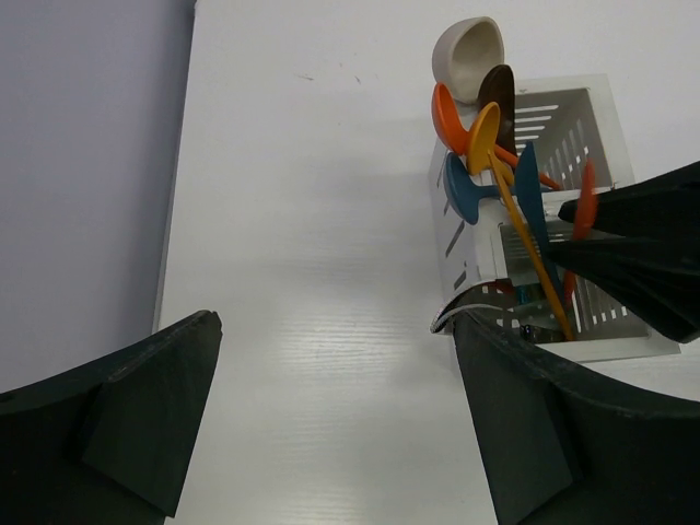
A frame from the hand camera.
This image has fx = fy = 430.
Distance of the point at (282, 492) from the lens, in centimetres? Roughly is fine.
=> The point at (282, 492) sits about 35 cm away.
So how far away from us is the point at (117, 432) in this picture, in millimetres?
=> The point at (117, 432) sits about 86 mm away.
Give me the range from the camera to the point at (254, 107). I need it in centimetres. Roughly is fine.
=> The camera is 44 cm from the point at (254, 107).
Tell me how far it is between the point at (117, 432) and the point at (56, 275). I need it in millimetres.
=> Roughly 273 mm.
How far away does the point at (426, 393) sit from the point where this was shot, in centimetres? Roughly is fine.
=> Maybe 36 cm.
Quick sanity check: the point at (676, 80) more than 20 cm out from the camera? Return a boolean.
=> True
